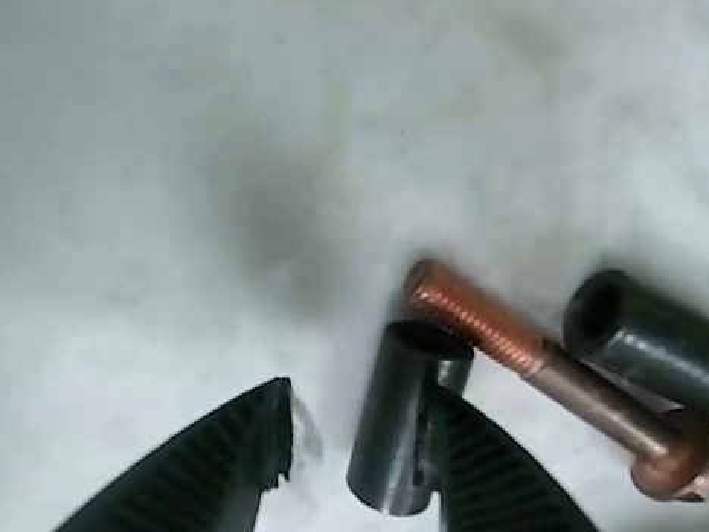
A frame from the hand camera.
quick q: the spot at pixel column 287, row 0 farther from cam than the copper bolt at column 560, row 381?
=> no
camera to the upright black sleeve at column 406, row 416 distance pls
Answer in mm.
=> Close to 130 mm.
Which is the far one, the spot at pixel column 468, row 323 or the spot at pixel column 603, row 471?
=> The spot at pixel column 603, row 471, it's more distant.
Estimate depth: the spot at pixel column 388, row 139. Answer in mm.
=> It's 122 mm away.
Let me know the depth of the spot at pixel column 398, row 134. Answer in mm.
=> It's 122 mm away.
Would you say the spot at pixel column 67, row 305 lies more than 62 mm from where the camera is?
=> yes
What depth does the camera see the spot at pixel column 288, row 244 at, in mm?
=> Close to 128 mm.
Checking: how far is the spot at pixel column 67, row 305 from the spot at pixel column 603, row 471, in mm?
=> Close to 117 mm.
